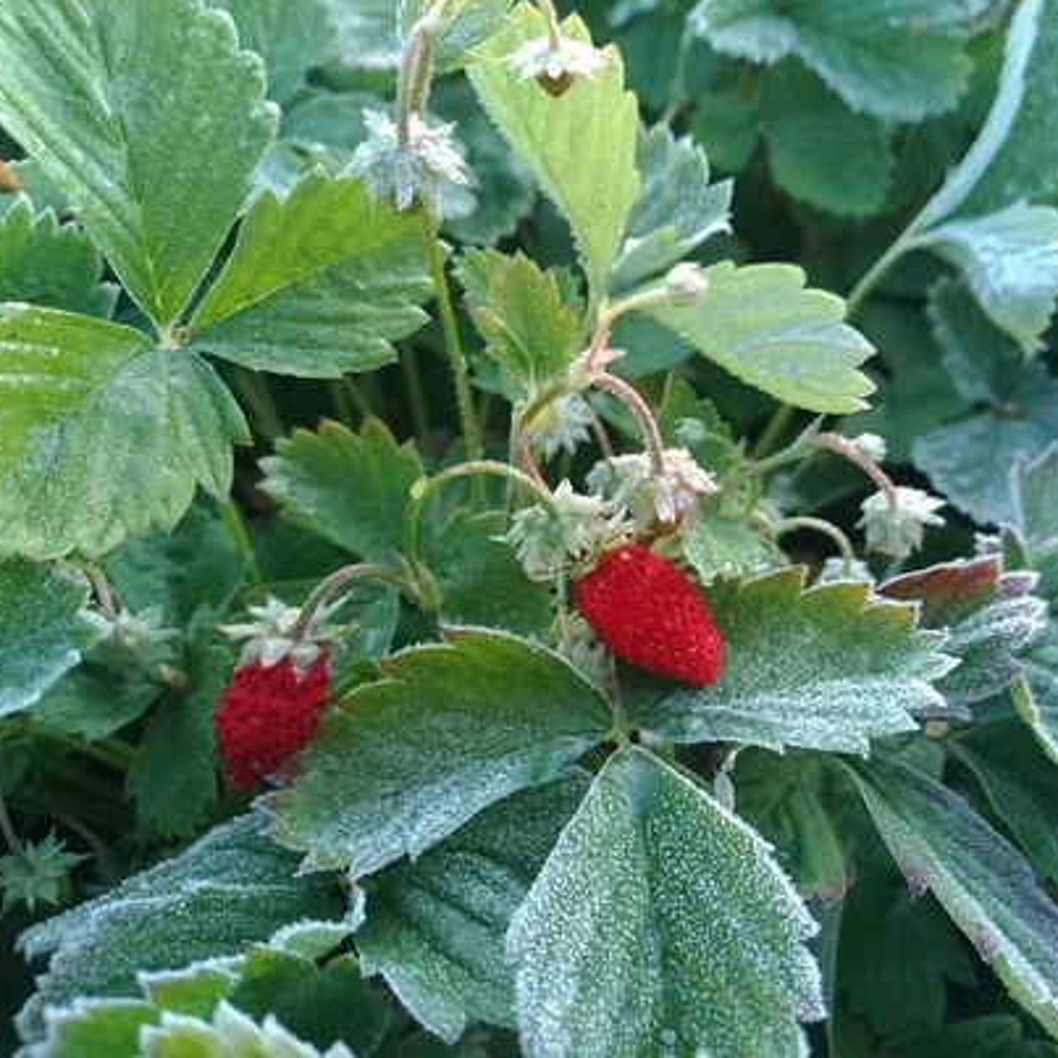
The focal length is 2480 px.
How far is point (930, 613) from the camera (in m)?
0.269
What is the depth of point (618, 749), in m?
0.248
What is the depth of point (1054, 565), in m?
0.296
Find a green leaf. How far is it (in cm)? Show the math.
Location: (434, 749)
Endpoints: (276, 836), (576, 670)
Size in the image = sqrt((576 - 276)**2 + (836 - 670)**2) = 343 px
Physical size ~ 3.4 cm
Depth = focal length * physical size / size in the image = 2480 * 3.4 / 343 = 24.6 cm
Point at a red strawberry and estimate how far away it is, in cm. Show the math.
Location: (649, 615)
Endpoints: (594, 568), (715, 676)
Size in the image = sqrt((715 - 594)**2 + (676 - 568)**2) = 162 px
Physical size ~ 1.6 cm
Depth = focal length * physical size / size in the image = 2480 * 1.6 / 162 = 24.5 cm
